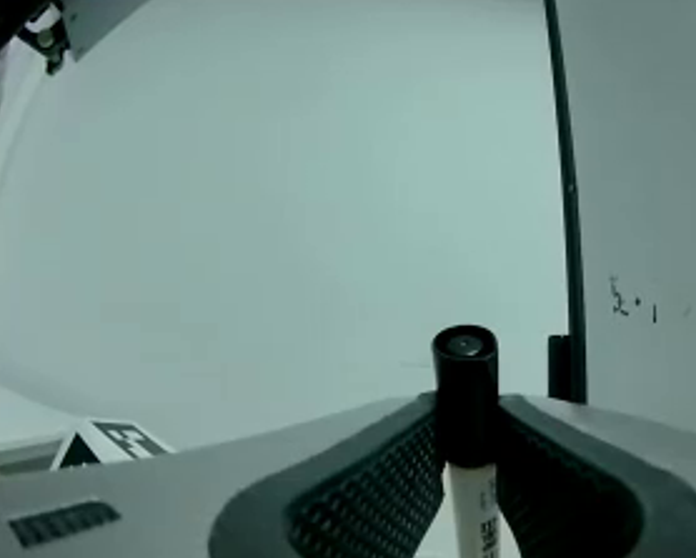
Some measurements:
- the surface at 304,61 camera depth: 1.6 m
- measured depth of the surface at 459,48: 1.5 m
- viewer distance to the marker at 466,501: 0.1 m
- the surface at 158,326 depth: 1.5 m
